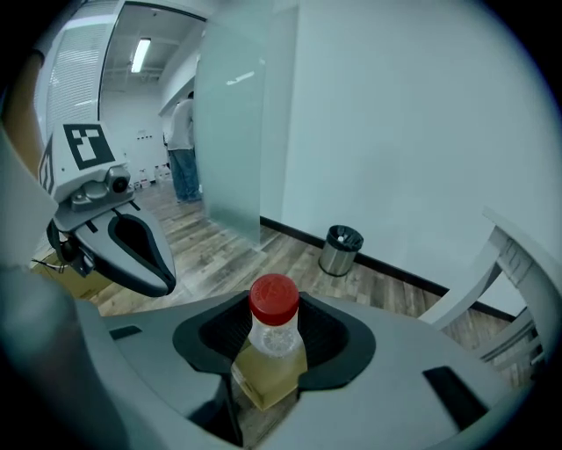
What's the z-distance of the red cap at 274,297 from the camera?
about 3.6 inches

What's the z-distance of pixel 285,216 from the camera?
about 47.7 inches

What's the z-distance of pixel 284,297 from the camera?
about 3.6 inches

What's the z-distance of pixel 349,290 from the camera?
about 30.6 inches

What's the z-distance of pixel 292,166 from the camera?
about 38.3 inches

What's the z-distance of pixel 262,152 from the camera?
about 41.5 inches

